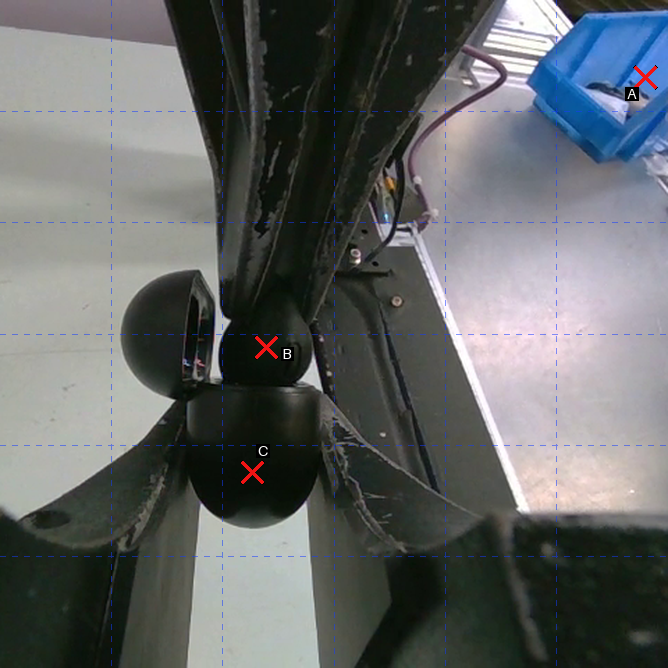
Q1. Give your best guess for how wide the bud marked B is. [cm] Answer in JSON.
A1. {"value_cm": 1.7}

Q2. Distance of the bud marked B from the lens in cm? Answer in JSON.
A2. {"value_cm": 11.0}

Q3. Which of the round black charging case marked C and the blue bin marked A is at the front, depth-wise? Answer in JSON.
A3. {"value": "round black charging case"}

